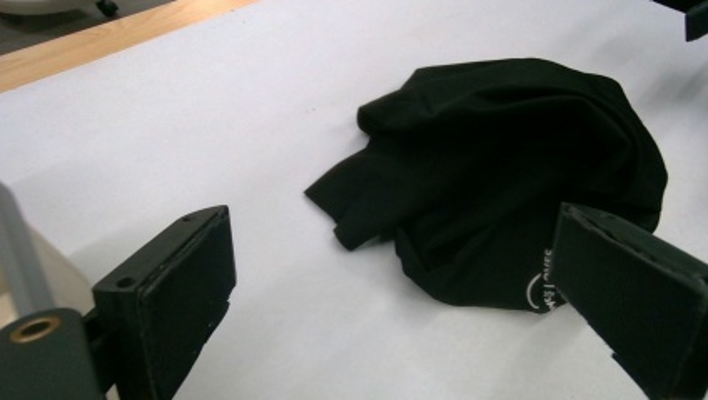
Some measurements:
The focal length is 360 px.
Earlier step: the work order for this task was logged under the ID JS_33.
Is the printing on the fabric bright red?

No, the printing is white.

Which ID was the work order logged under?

The work order was logged under the ID JS_33.

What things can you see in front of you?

I can see a crumpled black cloth with a white print on a white surface, a strip of wood at the edge, and my gripper's two dark fingers.

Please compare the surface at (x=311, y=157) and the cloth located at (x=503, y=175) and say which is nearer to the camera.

The cloth located at (x=503, y=175), it seems.

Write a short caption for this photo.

Gripper over a crumpled dark garment

